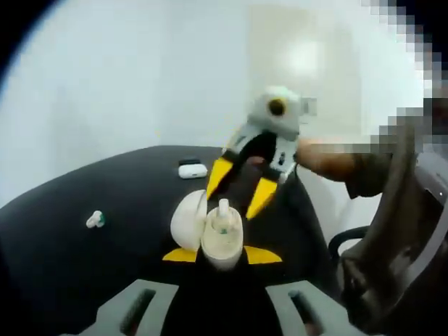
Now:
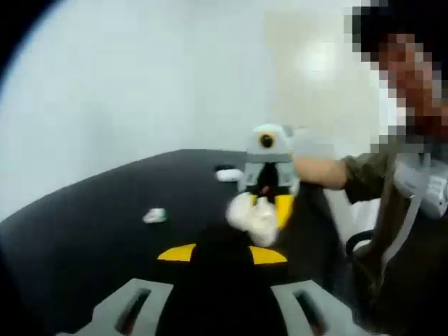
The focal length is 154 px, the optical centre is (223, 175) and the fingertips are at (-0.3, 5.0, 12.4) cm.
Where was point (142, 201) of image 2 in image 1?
[89, 203]
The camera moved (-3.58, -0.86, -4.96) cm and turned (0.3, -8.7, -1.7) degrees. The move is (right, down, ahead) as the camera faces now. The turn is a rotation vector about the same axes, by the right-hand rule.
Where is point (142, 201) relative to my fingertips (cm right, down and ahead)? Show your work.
In image 1: (89, 203)
Lens distortion: too large to triangulate
Estimated depth ≈ 25.9 cm
Right of the camera ≈ -15.2 cm
Down from the camera ≈ 4.8 cm
From the fingertips = (right, down, depth) - fingertips = (-15.2, 4.8, 25.9) - (-0.3, 5.0, 12.4) = (-14.9, -0.2, 13.5) cm
Would the fingertips close on that exact spot? no
